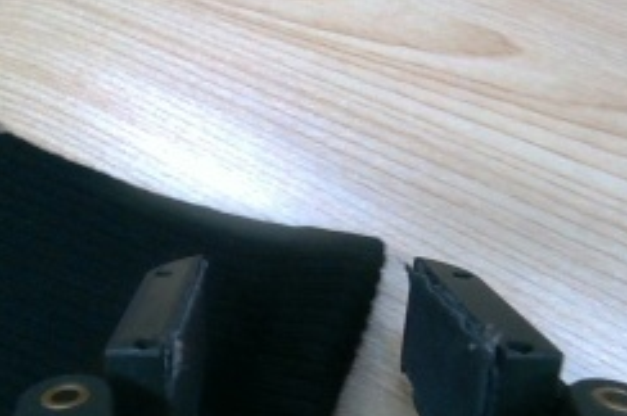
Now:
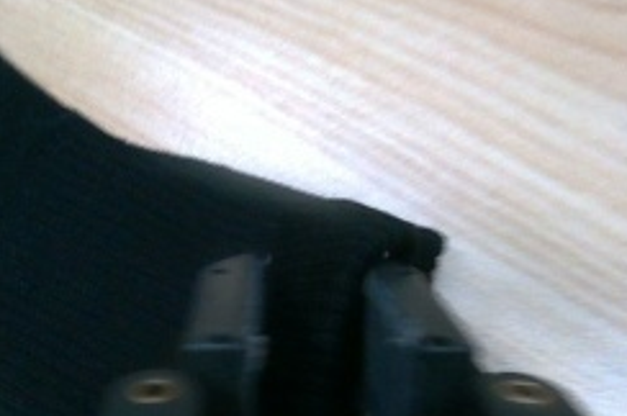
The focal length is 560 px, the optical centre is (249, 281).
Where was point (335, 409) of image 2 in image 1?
moved
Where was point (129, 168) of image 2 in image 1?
moved
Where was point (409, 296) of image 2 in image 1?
on the gripper
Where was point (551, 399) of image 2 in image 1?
on the gripper
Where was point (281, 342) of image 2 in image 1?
moved
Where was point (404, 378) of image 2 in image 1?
on the gripper
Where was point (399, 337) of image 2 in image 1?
on the gripper
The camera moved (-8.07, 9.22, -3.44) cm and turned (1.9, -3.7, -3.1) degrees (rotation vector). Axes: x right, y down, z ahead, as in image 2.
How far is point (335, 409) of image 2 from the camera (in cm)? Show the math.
In image 1: it moved, so can't triangulate
Depth by eye ≈ 9.3 cm
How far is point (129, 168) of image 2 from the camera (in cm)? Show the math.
In image 1: it moved, so can't triangulate
Depth by eye ≈ 14.0 cm
